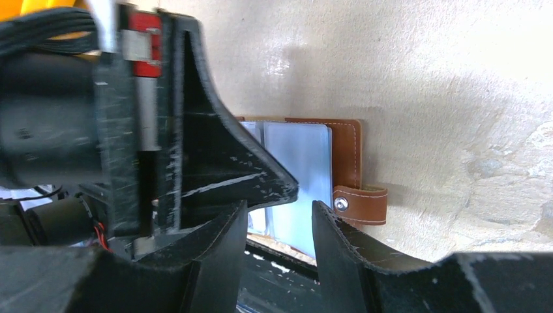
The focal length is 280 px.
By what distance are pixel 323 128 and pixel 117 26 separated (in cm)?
11.7

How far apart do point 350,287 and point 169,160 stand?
8.8 cm

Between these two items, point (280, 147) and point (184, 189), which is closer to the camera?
point (184, 189)

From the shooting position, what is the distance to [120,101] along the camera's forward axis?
0.094 meters

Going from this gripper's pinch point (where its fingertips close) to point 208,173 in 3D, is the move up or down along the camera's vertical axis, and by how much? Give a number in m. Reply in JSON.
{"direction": "up", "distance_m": 0.020}

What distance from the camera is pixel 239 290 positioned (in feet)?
0.904

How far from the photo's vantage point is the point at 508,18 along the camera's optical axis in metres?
0.138

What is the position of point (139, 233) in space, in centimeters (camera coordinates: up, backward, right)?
(-3.1, -11.7, -6.0)

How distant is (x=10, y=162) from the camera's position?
0.099 metres

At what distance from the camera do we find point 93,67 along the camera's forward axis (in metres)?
0.106

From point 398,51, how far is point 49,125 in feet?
0.567

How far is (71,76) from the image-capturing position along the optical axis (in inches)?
4.00

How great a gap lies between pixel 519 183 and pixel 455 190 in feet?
0.098

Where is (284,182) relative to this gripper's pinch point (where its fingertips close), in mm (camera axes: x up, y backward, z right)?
(13, -24, 4)

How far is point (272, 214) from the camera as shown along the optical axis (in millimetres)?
224

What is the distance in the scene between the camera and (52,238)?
0.333 m

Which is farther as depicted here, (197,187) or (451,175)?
(451,175)

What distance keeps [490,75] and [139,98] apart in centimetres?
16.7

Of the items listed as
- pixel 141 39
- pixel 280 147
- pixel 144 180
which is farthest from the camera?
pixel 280 147

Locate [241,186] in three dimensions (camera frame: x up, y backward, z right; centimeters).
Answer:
(-1.5, -16.0, -2.3)

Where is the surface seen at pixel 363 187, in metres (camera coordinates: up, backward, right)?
(-0.018, -0.187, 0.054)

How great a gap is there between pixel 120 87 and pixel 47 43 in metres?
0.041

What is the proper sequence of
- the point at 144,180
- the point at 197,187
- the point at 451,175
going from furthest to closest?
the point at 451,175
the point at 197,187
the point at 144,180

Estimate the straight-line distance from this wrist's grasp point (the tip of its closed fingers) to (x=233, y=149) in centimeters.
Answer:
4.0

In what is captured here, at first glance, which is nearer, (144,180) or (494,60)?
(144,180)

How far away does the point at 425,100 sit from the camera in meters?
0.164

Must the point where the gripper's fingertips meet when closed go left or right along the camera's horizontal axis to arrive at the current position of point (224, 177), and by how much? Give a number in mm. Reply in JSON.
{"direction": "left", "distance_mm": 28}
